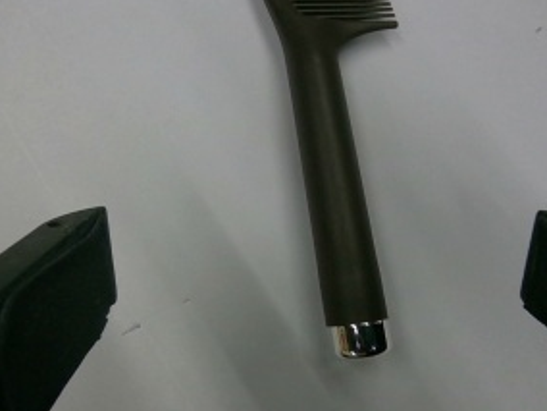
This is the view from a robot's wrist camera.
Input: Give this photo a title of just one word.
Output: Handle
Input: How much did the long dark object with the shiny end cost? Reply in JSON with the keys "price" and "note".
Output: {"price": null, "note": "The price can't be told from the photo."}
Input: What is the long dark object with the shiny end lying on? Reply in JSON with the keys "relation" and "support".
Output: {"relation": "on", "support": "plain light grey surface"}
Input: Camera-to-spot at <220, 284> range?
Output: About 14.0 cm.
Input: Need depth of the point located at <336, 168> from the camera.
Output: 13.6 cm.
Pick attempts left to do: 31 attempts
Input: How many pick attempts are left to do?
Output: There are 31 attempts left to do.
